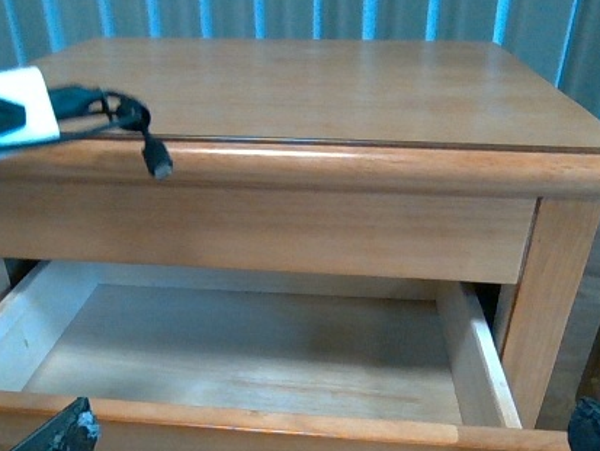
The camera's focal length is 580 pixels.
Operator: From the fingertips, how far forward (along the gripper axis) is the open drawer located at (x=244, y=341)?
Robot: approx. 32.6 cm
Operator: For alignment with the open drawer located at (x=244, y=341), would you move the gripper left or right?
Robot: left
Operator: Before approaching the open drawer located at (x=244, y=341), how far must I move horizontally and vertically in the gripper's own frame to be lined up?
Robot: left 3.4 cm / down 22.1 cm
